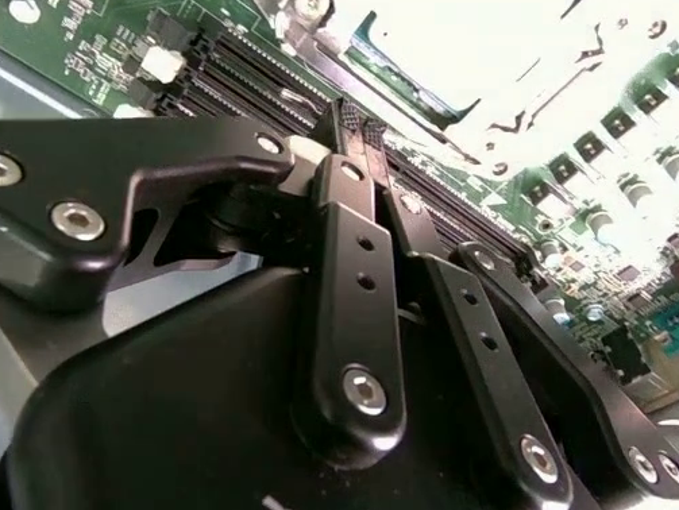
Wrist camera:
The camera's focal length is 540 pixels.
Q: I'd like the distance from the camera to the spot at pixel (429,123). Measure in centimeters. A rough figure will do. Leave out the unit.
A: 17
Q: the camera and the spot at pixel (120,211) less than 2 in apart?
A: no
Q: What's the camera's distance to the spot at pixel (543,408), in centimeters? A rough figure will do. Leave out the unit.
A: 11
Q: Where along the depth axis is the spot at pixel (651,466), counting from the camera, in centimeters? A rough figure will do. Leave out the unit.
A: 10
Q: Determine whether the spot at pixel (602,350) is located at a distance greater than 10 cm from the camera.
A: yes
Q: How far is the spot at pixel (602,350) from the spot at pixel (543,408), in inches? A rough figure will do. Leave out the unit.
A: 6
